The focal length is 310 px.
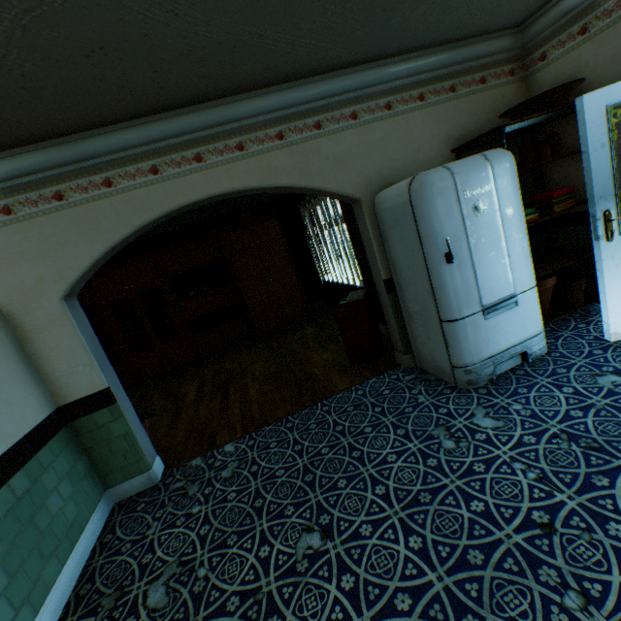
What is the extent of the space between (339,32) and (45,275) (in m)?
3.12

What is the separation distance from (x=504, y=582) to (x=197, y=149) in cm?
368

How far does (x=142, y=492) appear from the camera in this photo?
3.13 m

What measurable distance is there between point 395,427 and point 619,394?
169 cm

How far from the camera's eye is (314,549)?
6.45ft

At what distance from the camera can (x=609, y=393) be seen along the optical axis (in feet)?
7.81

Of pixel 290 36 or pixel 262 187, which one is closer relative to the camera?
pixel 290 36

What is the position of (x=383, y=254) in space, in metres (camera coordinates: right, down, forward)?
(0.82, -0.62, 3.46)

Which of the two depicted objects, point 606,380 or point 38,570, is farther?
point 606,380

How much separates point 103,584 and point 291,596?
4.96ft

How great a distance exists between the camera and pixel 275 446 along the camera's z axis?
10.3 feet

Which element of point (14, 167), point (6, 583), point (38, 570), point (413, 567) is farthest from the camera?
point (14, 167)

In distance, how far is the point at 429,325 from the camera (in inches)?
123

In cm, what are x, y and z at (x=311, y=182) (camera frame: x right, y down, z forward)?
(1, -130, 316)

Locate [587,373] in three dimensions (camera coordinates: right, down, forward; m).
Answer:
(2.38, 0.54, 2.67)

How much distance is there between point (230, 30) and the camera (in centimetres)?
197

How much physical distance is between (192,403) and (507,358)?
171 inches

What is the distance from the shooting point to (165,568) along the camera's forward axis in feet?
7.21

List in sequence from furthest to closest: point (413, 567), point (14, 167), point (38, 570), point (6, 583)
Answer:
point (14, 167)
point (38, 570)
point (6, 583)
point (413, 567)

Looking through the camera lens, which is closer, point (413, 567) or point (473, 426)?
point (413, 567)

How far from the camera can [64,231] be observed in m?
2.69

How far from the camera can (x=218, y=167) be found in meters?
2.92

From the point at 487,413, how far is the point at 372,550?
57.4 inches
